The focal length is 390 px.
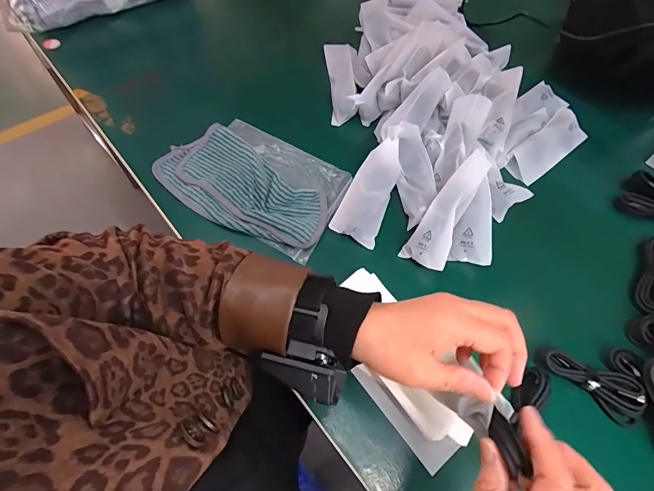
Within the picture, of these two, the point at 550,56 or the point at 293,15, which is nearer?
the point at 550,56

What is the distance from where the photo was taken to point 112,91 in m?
0.859

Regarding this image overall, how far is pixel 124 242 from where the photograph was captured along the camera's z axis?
31.2 centimetres

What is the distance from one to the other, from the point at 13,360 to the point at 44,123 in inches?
63.31

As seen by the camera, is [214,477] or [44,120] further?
[44,120]

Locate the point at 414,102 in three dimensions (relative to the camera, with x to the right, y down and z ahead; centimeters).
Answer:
(12.2, -19.7, 52.3)

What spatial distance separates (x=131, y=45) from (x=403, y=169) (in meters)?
0.602

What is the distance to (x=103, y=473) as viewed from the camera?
0.183 m

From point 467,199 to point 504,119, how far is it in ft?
0.535

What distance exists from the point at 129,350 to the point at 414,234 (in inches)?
12.88

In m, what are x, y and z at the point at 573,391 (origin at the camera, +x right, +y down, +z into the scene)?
(0.278, 0.164, 0.430)

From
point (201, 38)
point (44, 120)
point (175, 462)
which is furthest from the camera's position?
point (44, 120)

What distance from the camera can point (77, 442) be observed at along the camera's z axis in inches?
7.46

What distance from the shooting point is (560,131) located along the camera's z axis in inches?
22.08

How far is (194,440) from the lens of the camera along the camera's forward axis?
0.233m

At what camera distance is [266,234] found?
0.476m

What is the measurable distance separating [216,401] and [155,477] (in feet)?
0.455

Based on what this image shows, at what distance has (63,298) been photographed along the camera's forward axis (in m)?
0.247

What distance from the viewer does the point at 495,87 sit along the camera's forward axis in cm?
56.5

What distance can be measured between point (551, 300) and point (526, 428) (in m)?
0.422

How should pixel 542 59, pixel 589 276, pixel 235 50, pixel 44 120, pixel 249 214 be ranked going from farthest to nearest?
1. pixel 44 120
2. pixel 235 50
3. pixel 542 59
4. pixel 589 276
5. pixel 249 214

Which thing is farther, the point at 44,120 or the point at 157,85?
the point at 44,120

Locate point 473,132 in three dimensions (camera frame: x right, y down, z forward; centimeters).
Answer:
(19.7, -15.2, 50.8)
